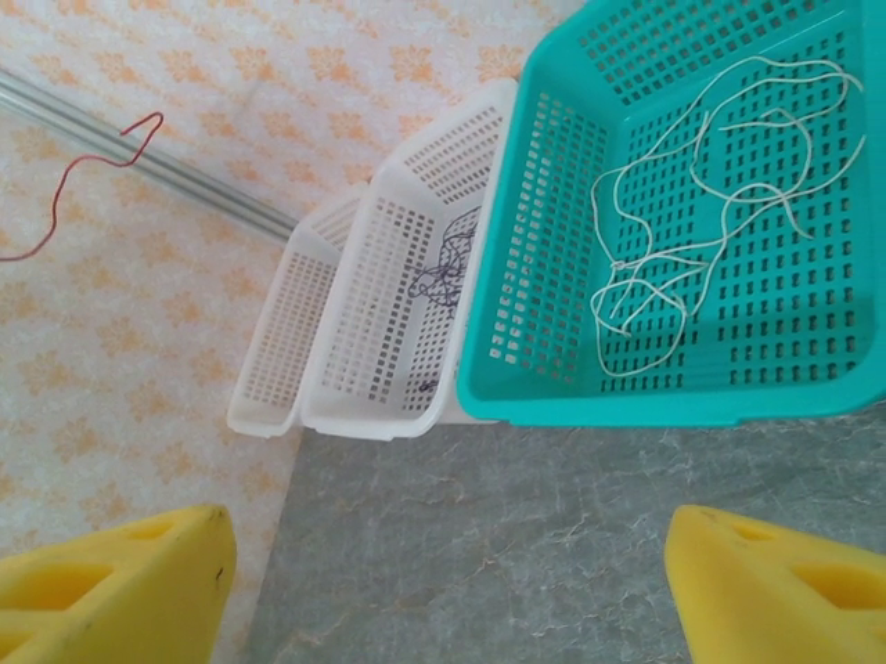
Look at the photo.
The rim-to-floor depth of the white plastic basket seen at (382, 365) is 10.1cm.
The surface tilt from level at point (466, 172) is 74 deg.
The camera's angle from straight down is 57 deg.
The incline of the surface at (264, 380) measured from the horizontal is 81 deg.
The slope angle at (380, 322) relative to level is 77 deg.
